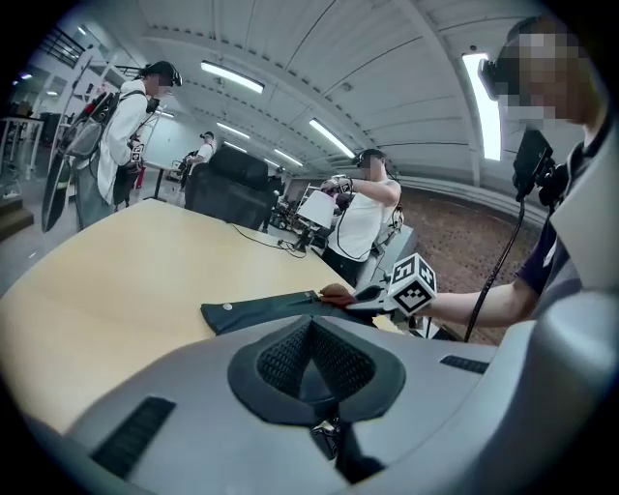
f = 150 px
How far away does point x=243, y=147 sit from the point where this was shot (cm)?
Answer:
485.6 centimeters
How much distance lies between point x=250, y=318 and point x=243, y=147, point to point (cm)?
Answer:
663.2 centimeters
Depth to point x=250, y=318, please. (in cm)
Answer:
24.5 centimeters
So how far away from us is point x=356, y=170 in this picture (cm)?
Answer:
384.3 centimeters
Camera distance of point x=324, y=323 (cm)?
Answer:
9.7 centimeters
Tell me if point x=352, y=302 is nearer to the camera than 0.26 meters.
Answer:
no
